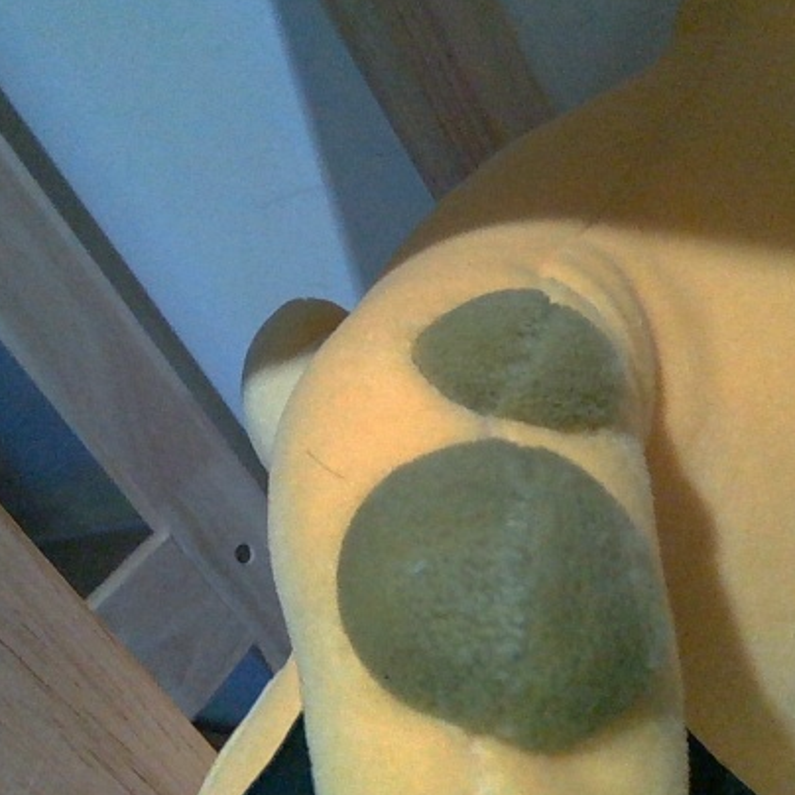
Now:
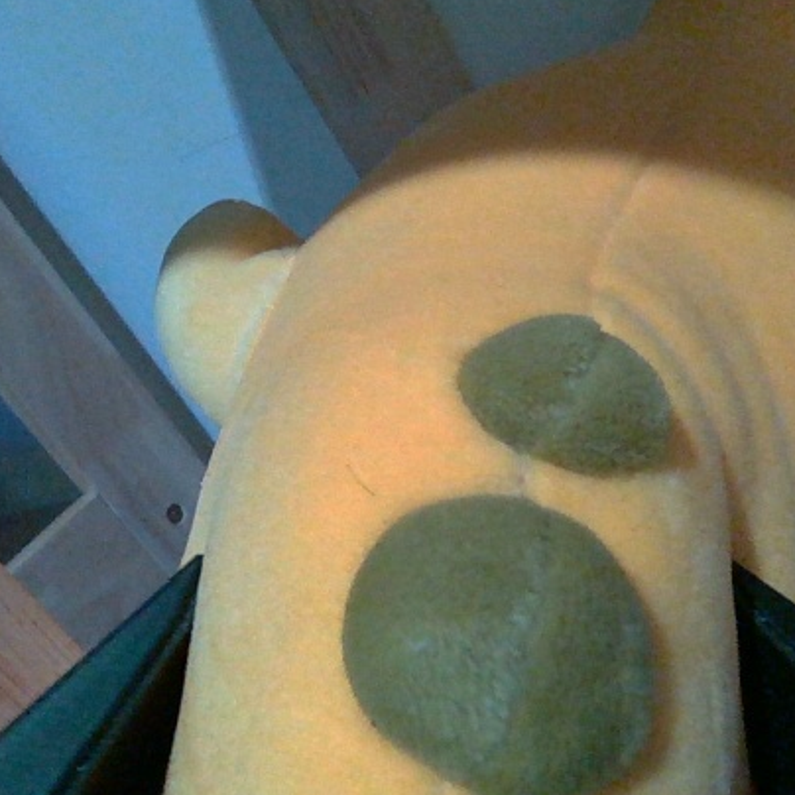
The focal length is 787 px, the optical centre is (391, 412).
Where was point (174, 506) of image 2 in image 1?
[242, 546]
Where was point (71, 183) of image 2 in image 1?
[150, 228]
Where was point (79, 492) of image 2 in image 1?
[150, 530]
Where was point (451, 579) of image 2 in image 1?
moved
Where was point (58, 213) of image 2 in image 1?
[135, 255]
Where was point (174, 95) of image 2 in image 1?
[257, 145]
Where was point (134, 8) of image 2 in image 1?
[222, 62]
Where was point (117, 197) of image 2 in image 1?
[195, 242]
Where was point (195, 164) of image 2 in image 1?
[276, 212]
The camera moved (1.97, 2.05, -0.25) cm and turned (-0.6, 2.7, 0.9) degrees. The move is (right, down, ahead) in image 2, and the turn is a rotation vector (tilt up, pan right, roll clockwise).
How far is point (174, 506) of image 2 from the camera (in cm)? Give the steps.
In image 1: (242, 546)
Lens distortion: small
With the camera's turn undone = (242, 546) rotated by (0.6, -2.7, -0.9) degrees = (206, 541)
Parallax in y = 541 - 506 = 35 px
Pixels from centre = 541 - 412 = 129 px
Depth = (focal length * move down - pixels from centre * move ahead) / parallax = (787 * 2.05 - 129 * (-0.25)) / 35 = (1613.35 - (-32.25)) / 35 = 1645.6 / 35 = 47.0 cm
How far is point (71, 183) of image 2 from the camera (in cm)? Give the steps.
In image 1: (150, 228)
Lens distortion: small
With the camera's turn undone = (150, 228) rotated by (0.6, -2.7, -0.9) degrees = (105, 220)
Parallax in y = 220 - 183 = 37 px
Pixels from centre = 220 - 412 = -192 px
Depth = (focal length * move down - pixels from centre * move ahead) / parallax = (787 * 2.05 - (-192) * (-0.25)) / 37 = (1613.35 - 48) / 37 = 1565.35 / 37 = 42.3 cm
